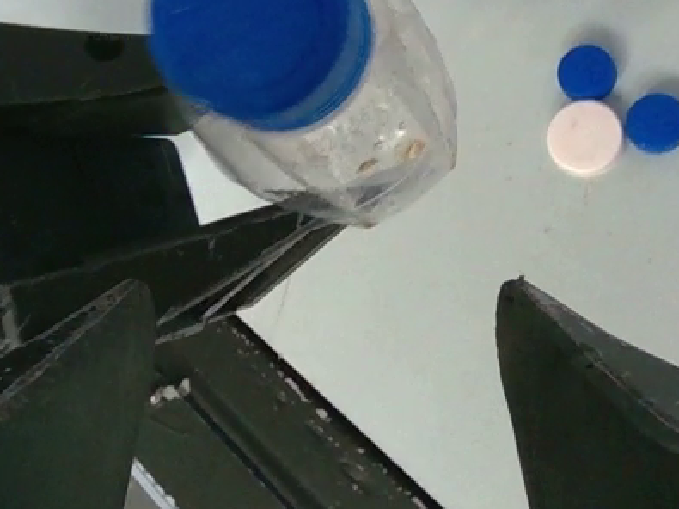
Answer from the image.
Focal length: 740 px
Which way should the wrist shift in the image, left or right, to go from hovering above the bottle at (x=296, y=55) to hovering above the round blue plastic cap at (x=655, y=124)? right
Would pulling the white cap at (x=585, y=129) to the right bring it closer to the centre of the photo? no
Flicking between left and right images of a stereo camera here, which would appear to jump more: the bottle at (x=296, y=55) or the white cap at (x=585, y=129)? the bottle
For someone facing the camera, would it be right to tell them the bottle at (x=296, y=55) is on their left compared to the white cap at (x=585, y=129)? no
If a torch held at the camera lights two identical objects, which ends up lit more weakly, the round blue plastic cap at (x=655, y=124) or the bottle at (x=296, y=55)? the round blue plastic cap
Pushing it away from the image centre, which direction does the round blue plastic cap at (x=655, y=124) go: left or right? right
